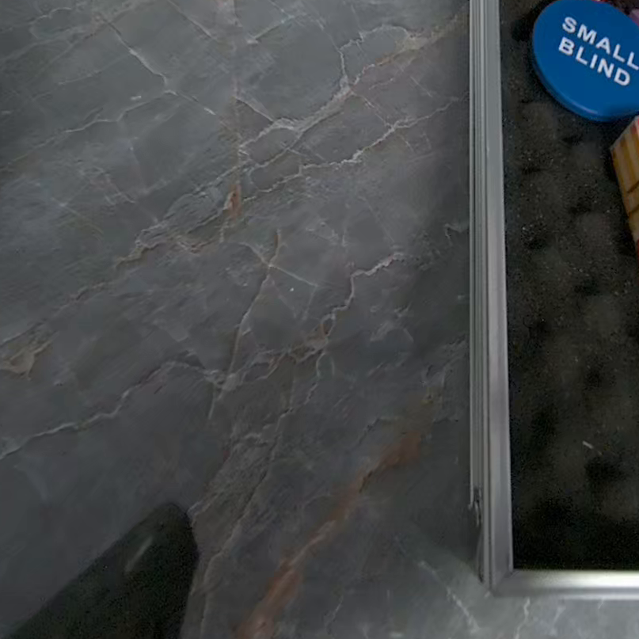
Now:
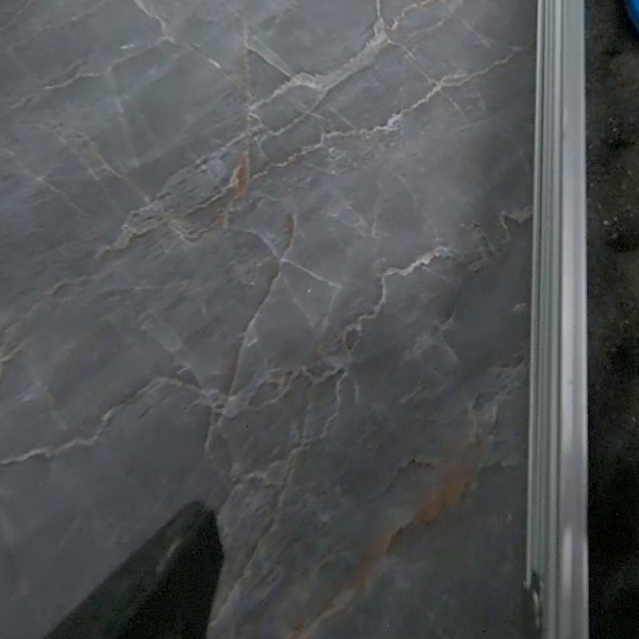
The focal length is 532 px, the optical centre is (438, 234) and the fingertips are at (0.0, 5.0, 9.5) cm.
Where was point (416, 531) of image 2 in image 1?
[383, 473]
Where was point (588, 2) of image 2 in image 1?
[505, 65]
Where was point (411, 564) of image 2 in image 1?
[380, 499]
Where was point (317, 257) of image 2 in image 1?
[298, 263]
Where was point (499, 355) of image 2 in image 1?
[445, 335]
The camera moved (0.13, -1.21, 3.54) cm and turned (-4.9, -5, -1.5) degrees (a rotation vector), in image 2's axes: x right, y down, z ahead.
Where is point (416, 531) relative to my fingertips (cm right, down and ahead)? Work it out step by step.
In image 1: (383, 473)
Lens distortion: small
Corrected for the turn = (383, 473) rotated by (4.9, 5, 1.5) degrees = (425, 418)
Disparity in y = 418 - 531 = -113 px
Pixels from centre = 418 - 234 = 184 px
Depth = (focal length · move down - pixels from centre · move ahead) / disparity = (532 · (-1.21) - 184 · 3.54) / (-113) = (-643.72 - 651.36) / (-113) = -1295.08 / (-113) = 11.5 cm
Right of the camera ≈ -0.5 cm
Down from the camera ≈ 6.0 cm
From the fingertips = (right, down, depth) - fingertips = (-0.5, 6.0, 11.5) - (0.0, 5.0, 9.5) = (-0.5, 1.0, 2.0) cm
Between the fingers? maybe
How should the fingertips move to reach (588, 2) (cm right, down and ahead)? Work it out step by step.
In image 1: (505, 65)
Lens distortion: small
Corrected for the turn = (505, 65) rotated by (4.9, 5, 1.5) degrees = (561, 13)
Disparity in x = 561 - 588 = -27 px
Pixels from centre = 561 - 438 = 123 px
Depth = (focal length · move right - pixels from centre · move ahead) / disparity = (532 · 0.13 - 123 · 3.54) / (-27) = (69.16 - 435.42) / (-27) = -366.26 / (-27) = 13.6 cm
Right of the camera ≈ 3.8 cm
Down from the camera ≈ -5.6 cm
From the fingertips = (right, down, depth) - fingertips = (3.8, -5.6, 13.6) - (0.0, 5.0, 9.5) = (3.8, -10.6, 4.1) cm
Between the fingers? no
